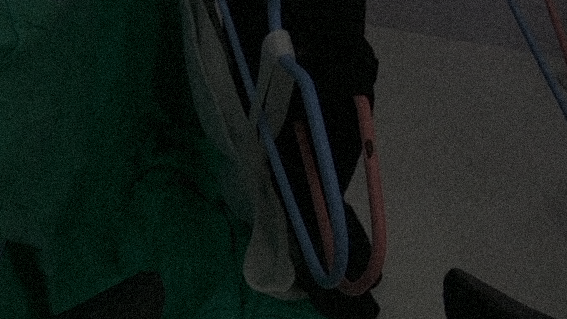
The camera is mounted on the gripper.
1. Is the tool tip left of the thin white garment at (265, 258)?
No
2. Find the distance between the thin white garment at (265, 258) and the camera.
The depth is 0.287 m.
